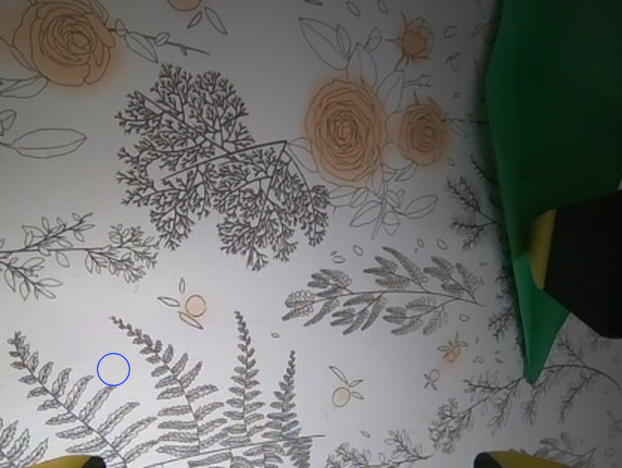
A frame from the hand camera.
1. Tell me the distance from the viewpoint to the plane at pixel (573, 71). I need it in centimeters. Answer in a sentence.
I'd say 27.8 cm.
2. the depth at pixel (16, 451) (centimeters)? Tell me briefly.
Estimated at 16.0 cm.
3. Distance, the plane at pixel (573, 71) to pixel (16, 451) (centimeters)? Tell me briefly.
approx 27.4 cm
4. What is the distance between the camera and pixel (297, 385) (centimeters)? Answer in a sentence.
Its depth is about 21.6 cm.
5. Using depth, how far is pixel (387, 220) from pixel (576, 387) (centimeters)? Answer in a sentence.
It's about 16.6 cm.
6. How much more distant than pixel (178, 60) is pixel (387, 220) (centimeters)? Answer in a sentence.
Depth difference is 5.2 cm.
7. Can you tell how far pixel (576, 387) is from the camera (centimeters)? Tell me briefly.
32.2 cm or so.
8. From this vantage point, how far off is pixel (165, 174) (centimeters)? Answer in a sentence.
The depth is 18.7 cm.
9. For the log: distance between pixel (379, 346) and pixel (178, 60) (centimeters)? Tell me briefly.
Just about 13.4 cm.
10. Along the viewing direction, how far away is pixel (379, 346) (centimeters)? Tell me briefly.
Estimated at 24.0 cm.
